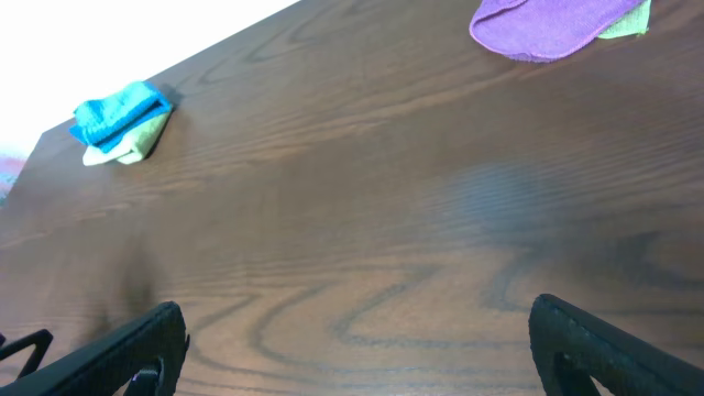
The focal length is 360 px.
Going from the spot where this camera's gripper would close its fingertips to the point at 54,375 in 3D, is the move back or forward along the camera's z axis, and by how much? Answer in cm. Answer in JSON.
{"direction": "back", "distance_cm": 3.6}

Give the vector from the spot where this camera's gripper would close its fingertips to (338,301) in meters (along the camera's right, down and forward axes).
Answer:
(-0.010, 0.065, 0.244)

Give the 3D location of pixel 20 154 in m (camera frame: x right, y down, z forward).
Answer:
(-0.873, -0.111, 0.939)

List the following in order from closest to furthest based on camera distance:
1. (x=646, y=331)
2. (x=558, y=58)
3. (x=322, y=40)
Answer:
(x=646, y=331) < (x=558, y=58) < (x=322, y=40)

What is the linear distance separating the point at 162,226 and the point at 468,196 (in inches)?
16.72

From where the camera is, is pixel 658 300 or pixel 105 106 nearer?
pixel 658 300

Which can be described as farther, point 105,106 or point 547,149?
point 105,106

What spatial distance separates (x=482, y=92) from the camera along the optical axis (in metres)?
0.37

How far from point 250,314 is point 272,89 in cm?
33.5

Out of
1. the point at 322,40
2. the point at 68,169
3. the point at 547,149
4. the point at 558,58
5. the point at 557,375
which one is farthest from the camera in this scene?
the point at 68,169

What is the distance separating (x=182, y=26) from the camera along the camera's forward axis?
0.70 metres

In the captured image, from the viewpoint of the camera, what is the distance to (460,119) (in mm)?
371

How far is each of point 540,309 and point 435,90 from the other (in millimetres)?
351

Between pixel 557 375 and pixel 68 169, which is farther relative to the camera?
pixel 68 169

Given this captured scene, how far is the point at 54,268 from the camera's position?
59.5cm

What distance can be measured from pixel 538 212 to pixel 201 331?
364 millimetres

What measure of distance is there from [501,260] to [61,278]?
2.156ft

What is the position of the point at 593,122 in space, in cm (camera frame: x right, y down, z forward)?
(21.3, -6.4, 30.9)

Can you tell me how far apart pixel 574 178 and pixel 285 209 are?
0.963 ft

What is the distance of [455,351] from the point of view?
27.6 centimetres

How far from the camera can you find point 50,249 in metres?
0.63

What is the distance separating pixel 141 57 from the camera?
0.75 metres

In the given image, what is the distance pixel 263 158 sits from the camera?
481 millimetres

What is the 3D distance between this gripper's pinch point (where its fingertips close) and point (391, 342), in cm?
22.7

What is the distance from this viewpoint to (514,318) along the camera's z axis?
26.9 centimetres

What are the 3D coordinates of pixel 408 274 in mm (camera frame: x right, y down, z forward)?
(54, 70, 321)

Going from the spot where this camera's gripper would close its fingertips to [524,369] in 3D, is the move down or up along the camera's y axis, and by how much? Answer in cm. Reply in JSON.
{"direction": "down", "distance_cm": 8.8}
